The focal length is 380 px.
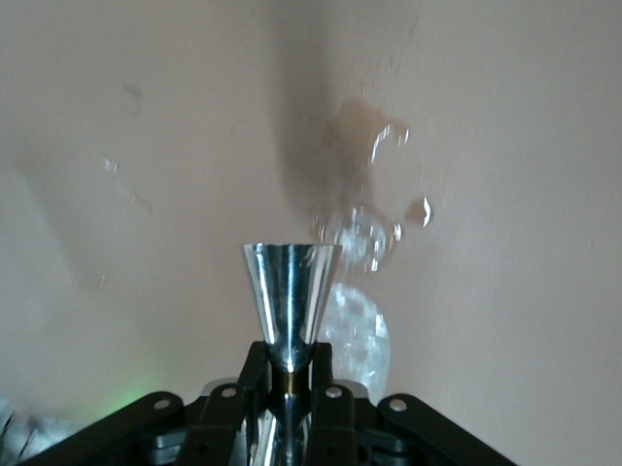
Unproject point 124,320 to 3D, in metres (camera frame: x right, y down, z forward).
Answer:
(-0.255, 0.113, 0.505)

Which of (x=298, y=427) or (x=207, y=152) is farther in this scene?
(x=207, y=152)

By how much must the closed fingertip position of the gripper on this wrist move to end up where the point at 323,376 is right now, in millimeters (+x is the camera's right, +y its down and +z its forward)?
(13, -14, -33)

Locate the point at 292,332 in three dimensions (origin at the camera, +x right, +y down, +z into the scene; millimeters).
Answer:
(-8, 36, 141)

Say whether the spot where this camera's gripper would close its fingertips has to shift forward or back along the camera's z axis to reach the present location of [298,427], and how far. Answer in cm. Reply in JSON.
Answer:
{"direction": "back", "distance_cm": 2.3}

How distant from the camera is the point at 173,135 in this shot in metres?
0.348

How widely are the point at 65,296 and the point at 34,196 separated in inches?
5.99

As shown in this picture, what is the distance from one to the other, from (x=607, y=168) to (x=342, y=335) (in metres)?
0.234

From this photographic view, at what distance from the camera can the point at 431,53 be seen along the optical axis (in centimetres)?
26.8

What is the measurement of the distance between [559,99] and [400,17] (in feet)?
0.413

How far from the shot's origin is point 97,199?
40.8 centimetres

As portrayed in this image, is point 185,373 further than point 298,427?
Yes

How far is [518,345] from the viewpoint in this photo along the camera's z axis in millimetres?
378

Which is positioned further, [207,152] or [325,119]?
[207,152]

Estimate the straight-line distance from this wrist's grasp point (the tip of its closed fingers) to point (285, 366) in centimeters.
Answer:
2.5

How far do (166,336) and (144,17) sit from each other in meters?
0.375

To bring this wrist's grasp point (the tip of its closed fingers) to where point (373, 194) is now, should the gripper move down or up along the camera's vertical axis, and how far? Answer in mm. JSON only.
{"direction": "up", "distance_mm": 100}

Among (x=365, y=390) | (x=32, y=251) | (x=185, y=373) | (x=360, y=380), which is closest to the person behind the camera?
(x=365, y=390)

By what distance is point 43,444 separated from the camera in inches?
28.05

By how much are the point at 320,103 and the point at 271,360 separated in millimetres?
223

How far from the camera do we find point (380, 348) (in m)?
0.239

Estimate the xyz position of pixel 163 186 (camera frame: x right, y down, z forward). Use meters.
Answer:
(-0.152, -0.051, 0.380)

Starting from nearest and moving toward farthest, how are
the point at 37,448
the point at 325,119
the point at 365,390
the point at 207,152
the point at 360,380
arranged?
the point at 365,390 → the point at 360,380 → the point at 325,119 → the point at 207,152 → the point at 37,448

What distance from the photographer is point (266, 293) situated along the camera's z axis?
14.3 centimetres

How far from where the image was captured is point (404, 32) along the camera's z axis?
266 mm

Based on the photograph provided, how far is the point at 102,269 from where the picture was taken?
0.463 meters

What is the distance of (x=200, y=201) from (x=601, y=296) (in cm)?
38.2
